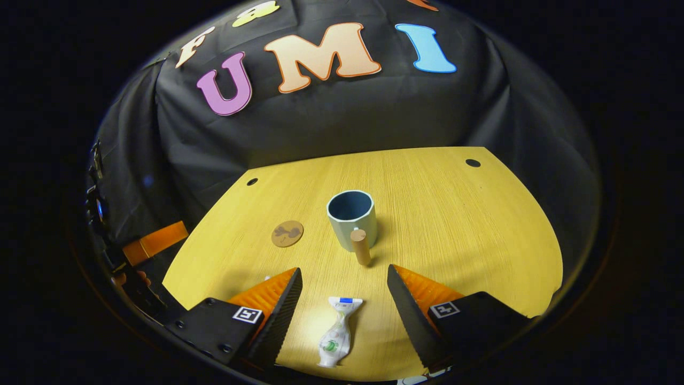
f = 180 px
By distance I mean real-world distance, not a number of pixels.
Question: Give me the direct distance from pixel (x=292, y=95) to pixel (x=246, y=276). Roughly is fine. Say it as you would aloud.
Answer: sixty-six centimetres

Question: Report the depth value at pixel (x=292, y=95). Roughly is fine. Say it as you would aloud.
Answer: fifty-two centimetres

Question: Need depth of pixel (x=407, y=86) from the camera. Roughly is fine. Say it as you would aloud.
Answer: forty-five centimetres

